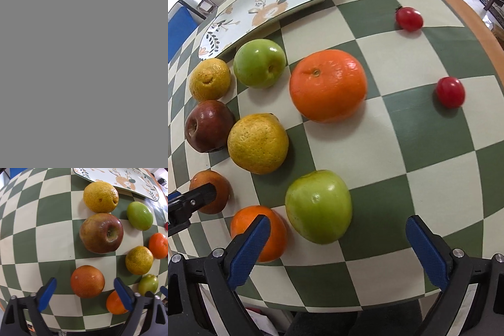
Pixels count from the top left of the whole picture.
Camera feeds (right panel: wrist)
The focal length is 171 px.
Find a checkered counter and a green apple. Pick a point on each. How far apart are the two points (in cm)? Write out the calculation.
Checkered counter: at (435, 160), depth ≈ 13.1 cm
Green apple: at (318, 206), depth ≈ 11.1 cm
Offset across the image ≈ 10.3 cm
Depth offset = 13.1 - 11.1 = 2.0 cm
Total distance = √(offset across the image² + depth offset²) = √(10.3² + 2.0²) = 10.5 cm
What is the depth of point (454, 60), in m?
0.12
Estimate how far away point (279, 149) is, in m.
0.13
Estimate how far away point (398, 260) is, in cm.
14.2
